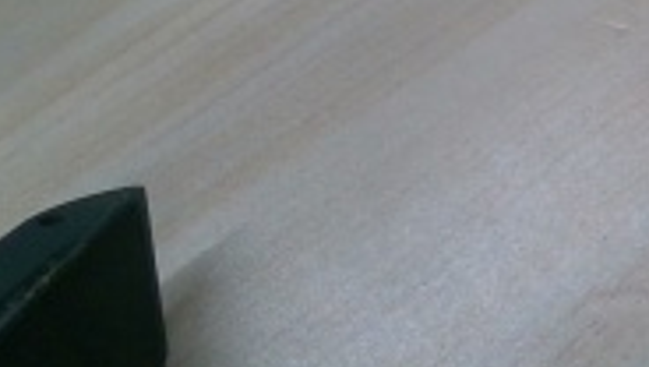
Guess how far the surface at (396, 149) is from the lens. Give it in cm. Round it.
The surface at (396, 149) sits about 12 centimetres away.
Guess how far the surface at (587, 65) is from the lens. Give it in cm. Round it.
The surface at (587, 65) sits about 13 centimetres away.
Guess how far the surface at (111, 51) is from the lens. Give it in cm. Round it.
The surface at (111, 51) sits about 14 centimetres away.
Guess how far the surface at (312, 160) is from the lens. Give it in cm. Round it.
The surface at (312, 160) sits about 13 centimetres away.
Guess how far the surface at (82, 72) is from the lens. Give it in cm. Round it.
The surface at (82, 72) sits about 14 centimetres away.
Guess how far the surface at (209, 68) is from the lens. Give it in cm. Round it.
The surface at (209, 68) sits about 14 centimetres away.
